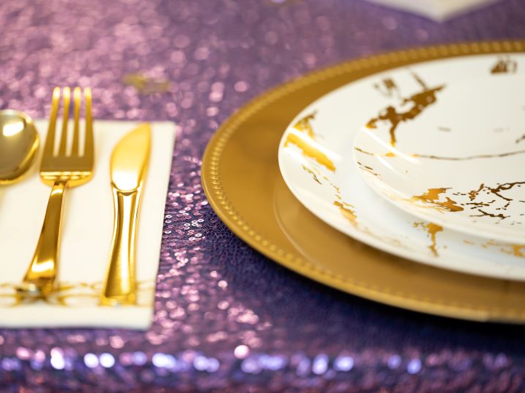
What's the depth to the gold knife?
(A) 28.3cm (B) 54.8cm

(B)

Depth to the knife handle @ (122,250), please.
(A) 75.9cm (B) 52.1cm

(B)

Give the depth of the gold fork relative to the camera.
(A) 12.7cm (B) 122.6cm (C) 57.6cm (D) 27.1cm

(C)

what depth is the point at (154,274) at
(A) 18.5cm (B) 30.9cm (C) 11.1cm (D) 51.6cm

(D)

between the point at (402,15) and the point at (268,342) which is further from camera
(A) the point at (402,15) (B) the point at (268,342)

(A)

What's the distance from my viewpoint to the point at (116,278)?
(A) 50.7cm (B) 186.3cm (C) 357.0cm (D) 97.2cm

(A)

